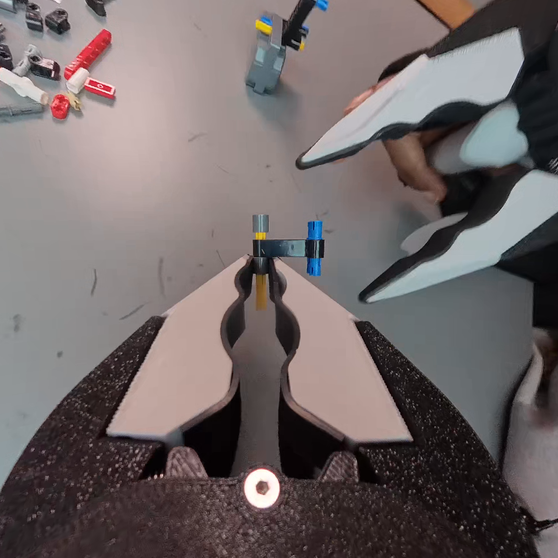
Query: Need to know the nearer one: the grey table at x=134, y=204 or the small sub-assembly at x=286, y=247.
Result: the small sub-assembly
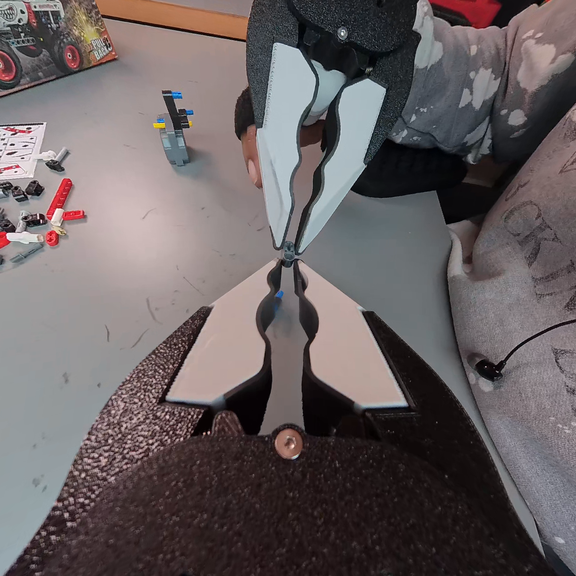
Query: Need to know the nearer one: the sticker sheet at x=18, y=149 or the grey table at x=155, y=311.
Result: the grey table
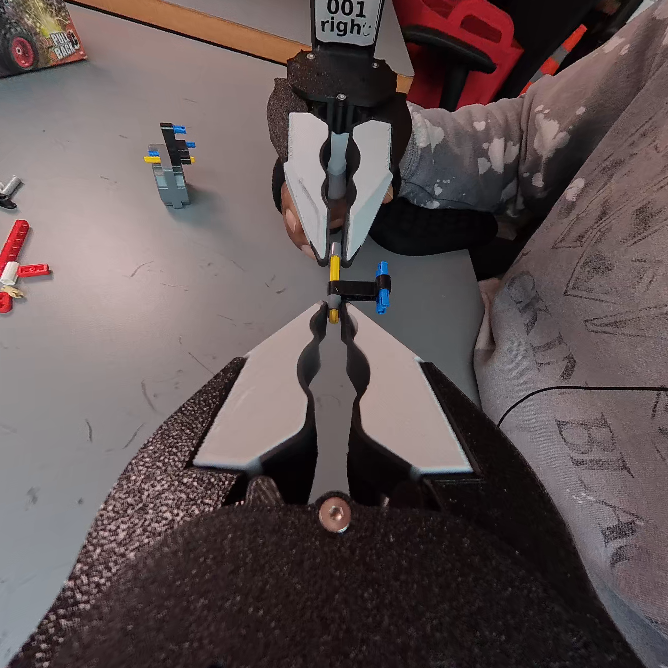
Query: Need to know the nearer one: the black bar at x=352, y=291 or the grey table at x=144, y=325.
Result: the black bar
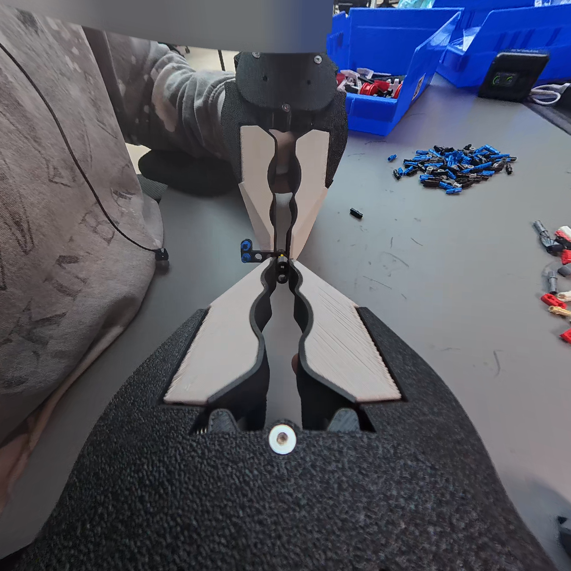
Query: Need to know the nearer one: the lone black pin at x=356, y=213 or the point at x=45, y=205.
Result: the point at x=45, y=205
